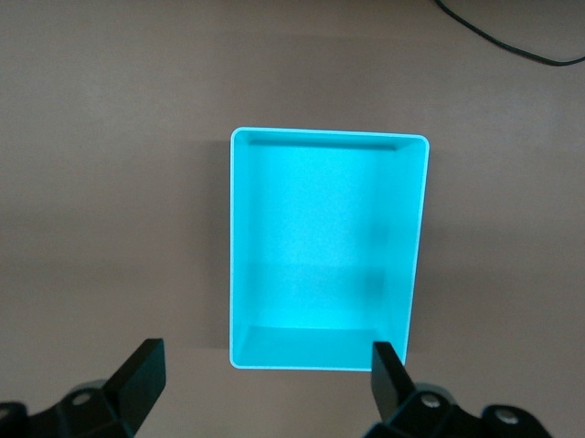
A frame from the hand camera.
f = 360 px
Q: So how far is the bin seen at <327, 246> from point <39, 89>? I need it in centimeters. Reply in plain English.
A: The distance from the bin seen at <327, 246> to point <39, 89> is 43.8 centimeters.
Q: Distance of the bin seen at <327, 246> from camera < 110 centimeters?
A: Yes.
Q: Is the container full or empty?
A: It is empty.
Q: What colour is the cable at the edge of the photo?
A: The cable is black.
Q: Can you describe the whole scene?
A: A bright blue rectangular container sits on a plain brownish-grey surface, seen from above. Two black gripper fingers reach in from the bottom corners, and a thin dark cable curves across the top right.
Q: depth from camera for point <192, 338>
I need it in centimeters. Reply in plain English.
A: From the viewpoint of this photo, point <192, 338> is 52.9 centimeters away.
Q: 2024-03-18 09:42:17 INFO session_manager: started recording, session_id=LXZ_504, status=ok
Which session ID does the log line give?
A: The session ID is LXZ_504.
